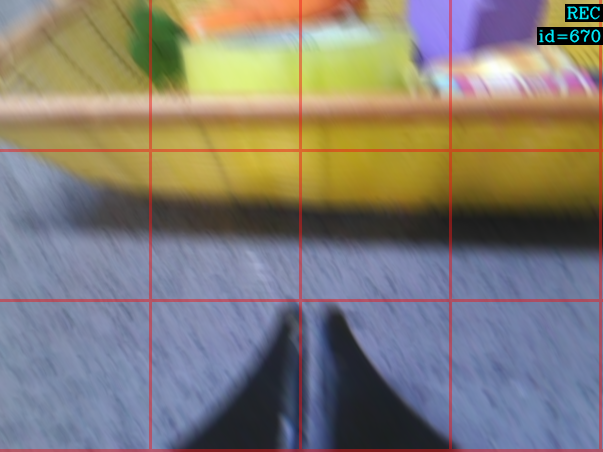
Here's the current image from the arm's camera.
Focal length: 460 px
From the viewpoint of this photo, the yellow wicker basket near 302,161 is eighteen centimetres away.
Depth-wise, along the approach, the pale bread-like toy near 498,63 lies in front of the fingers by fifteen centimetres.
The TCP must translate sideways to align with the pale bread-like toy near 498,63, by ten centimetres to the right.
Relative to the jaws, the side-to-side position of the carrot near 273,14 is two centimetres to the left.
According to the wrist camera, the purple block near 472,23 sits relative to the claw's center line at eight centimetres up.
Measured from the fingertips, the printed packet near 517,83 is fourteen centimetres away.
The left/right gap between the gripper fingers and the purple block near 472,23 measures ten centimetres to the right.
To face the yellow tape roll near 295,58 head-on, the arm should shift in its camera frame up.
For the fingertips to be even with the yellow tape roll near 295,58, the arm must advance nine centimetres.
